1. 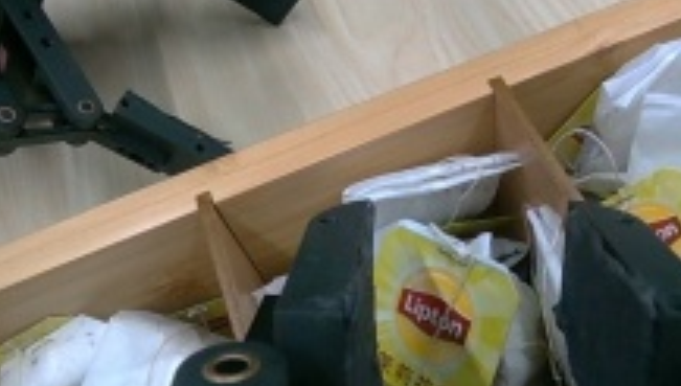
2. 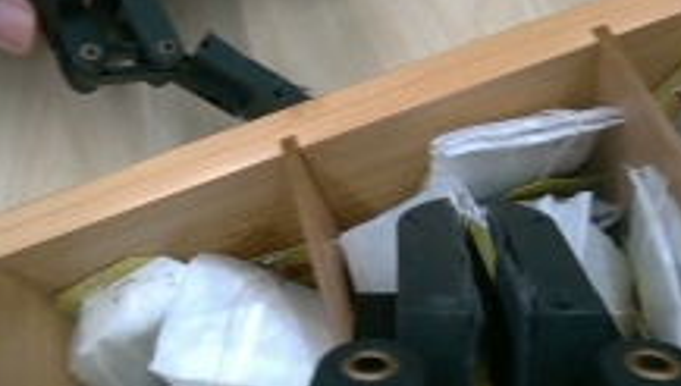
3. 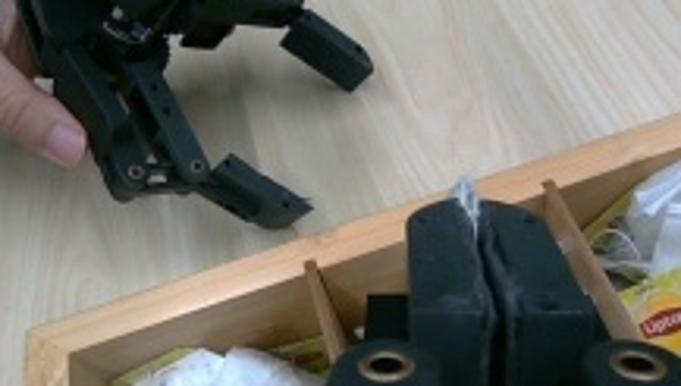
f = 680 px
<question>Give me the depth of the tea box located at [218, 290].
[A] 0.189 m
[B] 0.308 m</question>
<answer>[A] 0.189 m</answer>
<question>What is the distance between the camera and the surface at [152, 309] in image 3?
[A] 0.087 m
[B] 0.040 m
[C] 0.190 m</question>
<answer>[C] 0.190 m</answer>
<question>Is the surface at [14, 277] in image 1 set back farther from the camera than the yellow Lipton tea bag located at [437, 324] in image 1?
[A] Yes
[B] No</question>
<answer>[A] Yes</answer>
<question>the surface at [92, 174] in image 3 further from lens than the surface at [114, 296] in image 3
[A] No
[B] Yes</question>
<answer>[B] Yes</answer>
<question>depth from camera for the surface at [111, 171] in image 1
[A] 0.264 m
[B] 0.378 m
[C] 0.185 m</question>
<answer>[A] 0.264 m</answer>
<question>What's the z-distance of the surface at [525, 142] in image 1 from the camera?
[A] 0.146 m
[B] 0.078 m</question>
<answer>[A] 0.146 m</answer>
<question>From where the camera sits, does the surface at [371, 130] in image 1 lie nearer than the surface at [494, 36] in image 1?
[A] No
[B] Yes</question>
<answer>[B] Yes</answer>
